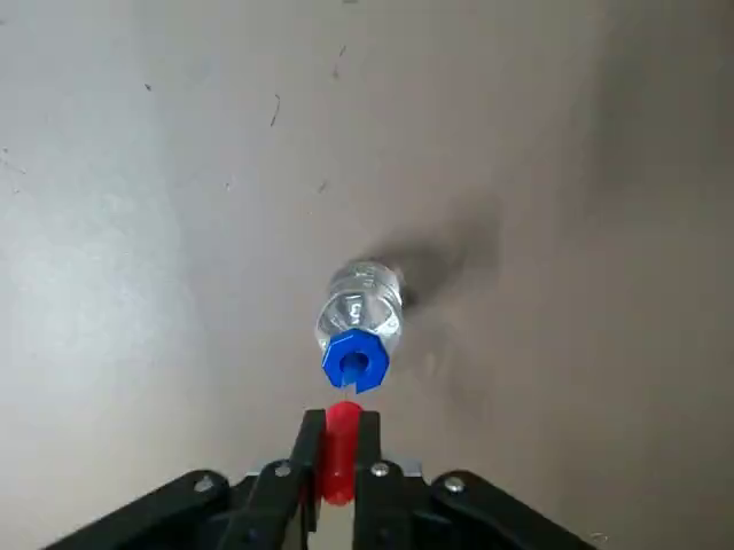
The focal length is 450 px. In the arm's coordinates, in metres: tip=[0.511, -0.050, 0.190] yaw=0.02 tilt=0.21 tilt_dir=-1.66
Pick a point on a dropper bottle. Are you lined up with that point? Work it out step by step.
Dropper bottle: at (366, 303)
Going straight down, the gripper lands at: (358, 310)
Error right in the image ≈ 0.004 m
Error up in the image ≈ 0.000 m
Image right, in the arm's axes = (cos(yaw), sin(yaw)) = (cos(0.02), sin(0.02)) = (1.000, 0.020)
Image up, in the arm's axes = (-sin(yaw), cos(yaw)) = (-0.020, 1.000)
Move = error right × image right + error up × image up = 0.004 × (1.000, 0.020) + 0.000 × (-0.020, 1.000) = (0.004, 0.000) m
Target = tip + move = (0.511, -0.050) + (0.004, 0.000) = (0.515, -0.050) m
Length of the move = √(0.004² + 0.000²) = 0.004 m
Lined up (within 0.02 m)? 0.004 < 0.02, so yes
